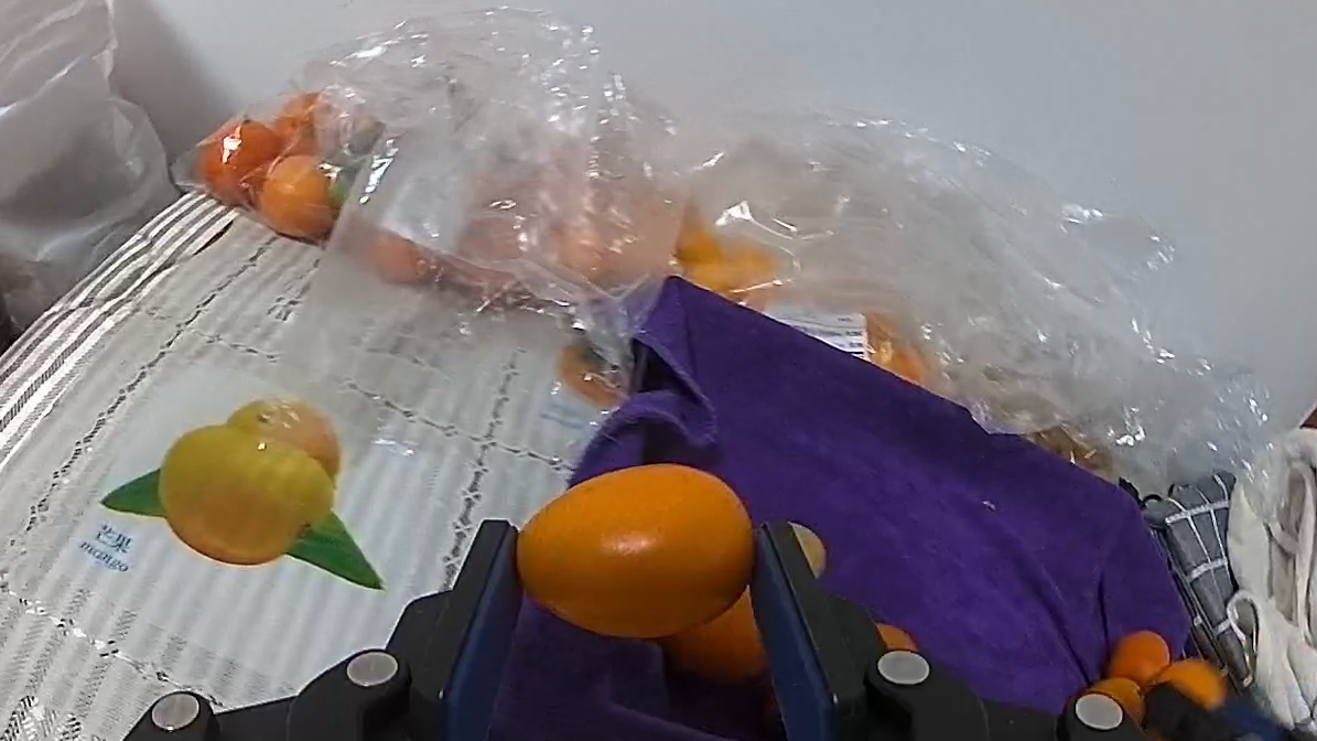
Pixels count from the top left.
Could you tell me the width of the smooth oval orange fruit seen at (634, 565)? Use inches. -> 1.6 inches.
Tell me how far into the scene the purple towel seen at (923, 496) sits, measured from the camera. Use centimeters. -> 30.6 centimeters.
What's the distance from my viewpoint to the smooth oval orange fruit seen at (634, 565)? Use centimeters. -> 10.4 centimeters.
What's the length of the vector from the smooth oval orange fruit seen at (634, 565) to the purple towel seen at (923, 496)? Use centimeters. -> 24.7 centimeters.
